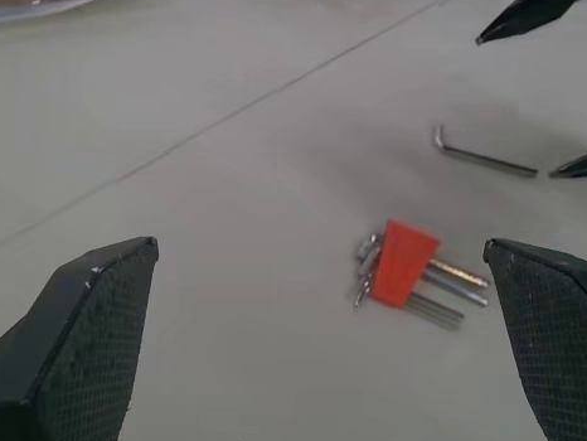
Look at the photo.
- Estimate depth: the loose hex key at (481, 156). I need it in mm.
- 332 millimeters.
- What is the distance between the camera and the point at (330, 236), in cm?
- About 27.0 centimeters.
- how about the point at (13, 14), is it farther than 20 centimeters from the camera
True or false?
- True
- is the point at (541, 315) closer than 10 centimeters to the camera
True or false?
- True
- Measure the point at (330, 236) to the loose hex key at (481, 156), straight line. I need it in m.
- Roughly 0.131 meters in a straight line.
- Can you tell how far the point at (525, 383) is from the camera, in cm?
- Roughly 9.0 centimeters from the viewpoint.
